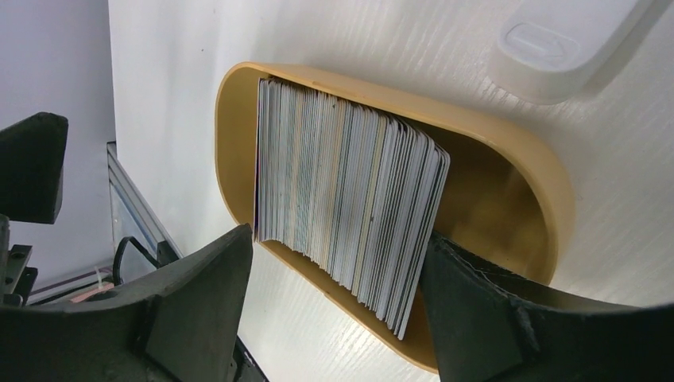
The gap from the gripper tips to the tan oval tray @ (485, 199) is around 0.068 m.
